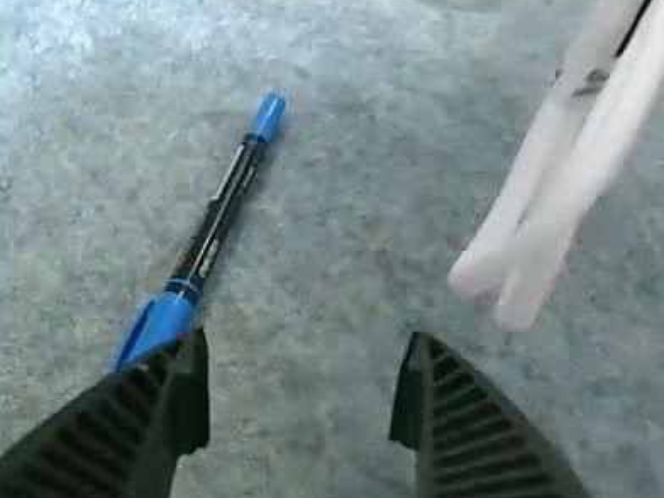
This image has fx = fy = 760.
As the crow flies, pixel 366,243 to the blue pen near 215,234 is 5.9 centimeters.
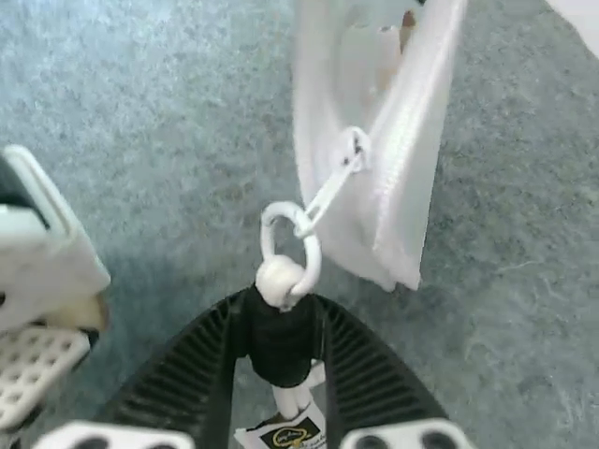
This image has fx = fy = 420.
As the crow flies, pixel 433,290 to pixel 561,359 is 10.5 centimeters.
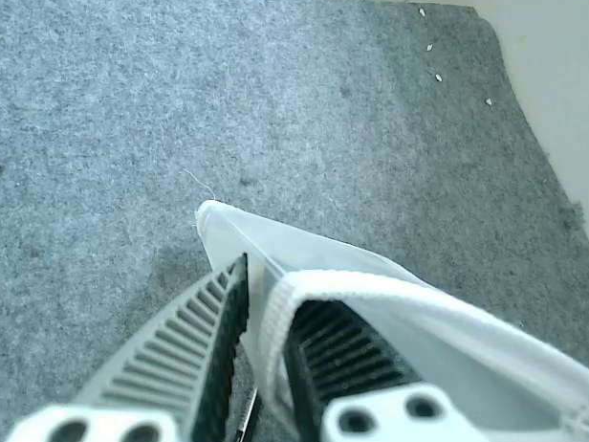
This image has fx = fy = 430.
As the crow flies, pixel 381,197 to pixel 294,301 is 31.5 centimeters.
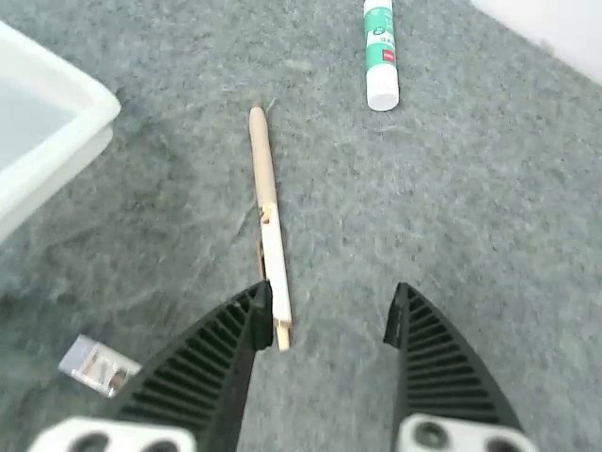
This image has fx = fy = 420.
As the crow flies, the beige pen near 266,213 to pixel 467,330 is 13.2 centimeters.
